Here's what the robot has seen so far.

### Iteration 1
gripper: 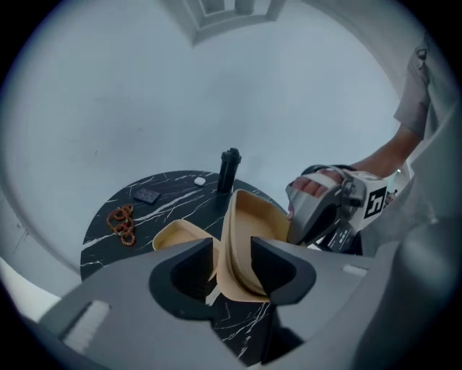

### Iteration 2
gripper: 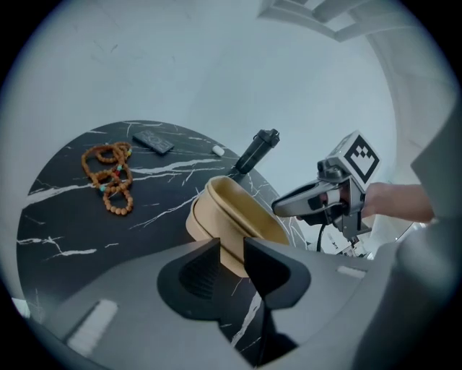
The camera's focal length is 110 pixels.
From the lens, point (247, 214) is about 21.0 cm away.
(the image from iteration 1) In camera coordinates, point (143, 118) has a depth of 37.8 cm.
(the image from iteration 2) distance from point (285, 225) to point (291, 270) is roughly 37.4 cm
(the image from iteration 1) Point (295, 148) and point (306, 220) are 79.0 cm apart.
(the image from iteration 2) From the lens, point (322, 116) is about 58.1 cm away.
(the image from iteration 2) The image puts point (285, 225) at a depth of 36.7 cm.
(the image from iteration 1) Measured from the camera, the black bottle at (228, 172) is 46.6 cm away.
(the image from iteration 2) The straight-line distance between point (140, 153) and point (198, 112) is 59.0 cm.
